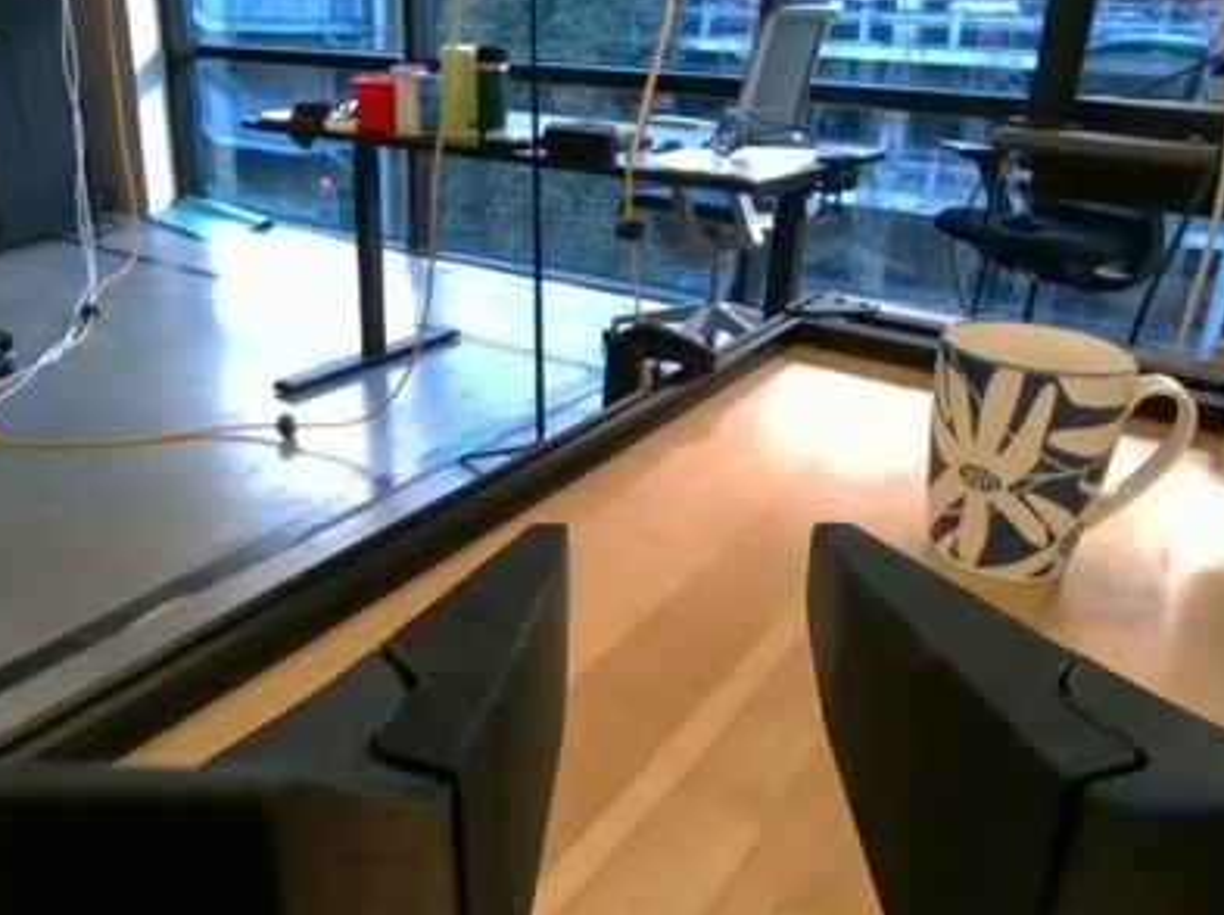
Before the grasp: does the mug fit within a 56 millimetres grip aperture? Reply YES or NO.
NO.

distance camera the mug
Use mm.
435 millimetres.

